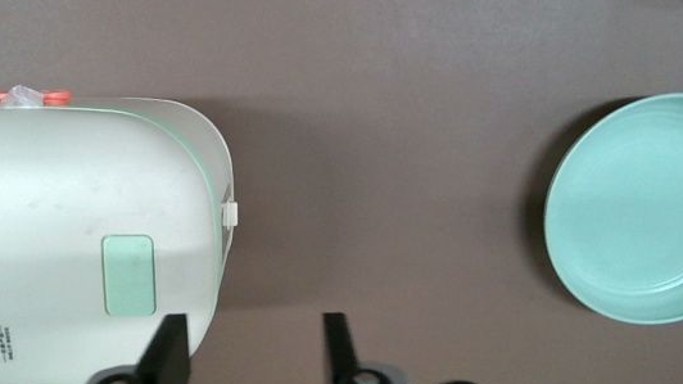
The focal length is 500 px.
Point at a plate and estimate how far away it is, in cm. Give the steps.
Location: (632, 208)
Endpoints: (619, 108), (619, 320)
Apparent span = 320 - 108 = 212 px
Physical span: about 18.4 cm
Distance from the camera = focal length * physical span / apparent span = 500 * 18.4 / 212 = 43.4 cm
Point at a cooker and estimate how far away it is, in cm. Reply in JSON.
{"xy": [43, 257], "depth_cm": 24.4}
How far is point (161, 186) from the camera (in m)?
0.245
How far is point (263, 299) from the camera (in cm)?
44.7
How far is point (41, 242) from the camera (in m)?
0.243
